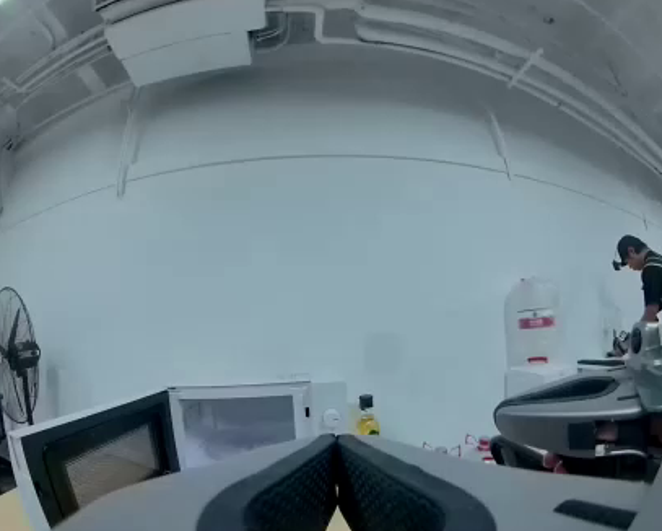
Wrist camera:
the spot at x=399, y=269 range from camera	4.2 feet
the spot at x=479, y=419 depth value	3.5 feet
estimated depth of the spot at x=256, y=101	5.1 feet
measured depth of the spot at x=436, y=188	4.8 feet
camera-to-spot at x=459, y=290 distance	4.2 feet
the spot at x=181, y=435 depth	1.4 feet
